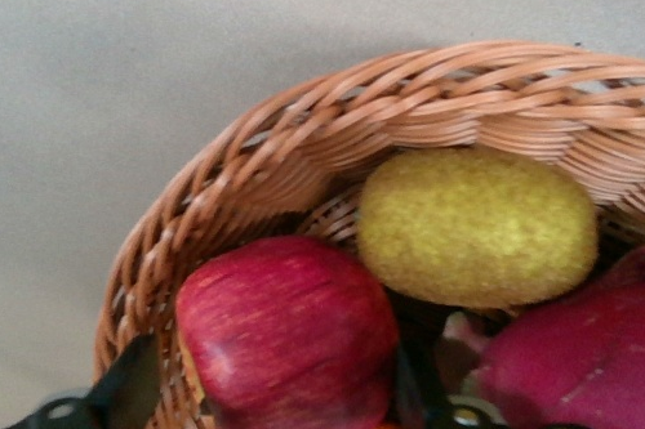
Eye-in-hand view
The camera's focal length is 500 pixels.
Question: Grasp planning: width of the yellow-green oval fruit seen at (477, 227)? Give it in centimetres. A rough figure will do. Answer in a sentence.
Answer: A grasp on the yellow-green oval fruit seen at (477, 227) requires a jaw opening of about 5 centimetres.

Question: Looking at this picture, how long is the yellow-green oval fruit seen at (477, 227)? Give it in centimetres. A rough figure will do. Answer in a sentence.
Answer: Tip to tip, the yellow-green oval fruit seen at (477, 227) measures about 6 centimetres.

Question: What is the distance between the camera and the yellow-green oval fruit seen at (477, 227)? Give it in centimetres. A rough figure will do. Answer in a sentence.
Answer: The distance from the camera to the yellow-green oval fruit seen at (477, 227) is 13 centimetres.

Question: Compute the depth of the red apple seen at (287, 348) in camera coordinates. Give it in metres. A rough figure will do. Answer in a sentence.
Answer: Along the camera's viewing axis, the red apple seen at (287, 348) is 0.13 metres out.

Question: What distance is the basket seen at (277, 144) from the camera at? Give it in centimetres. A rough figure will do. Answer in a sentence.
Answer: From where the picture was taken, the basket seen at (277, 144) is about 13 centimetres away.

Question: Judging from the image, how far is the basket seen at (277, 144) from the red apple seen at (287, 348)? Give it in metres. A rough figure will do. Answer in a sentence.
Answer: Measured point to point, the basket seen at (277, 144) and the red apple seen at (287, 348) are 0.05 metres apart.

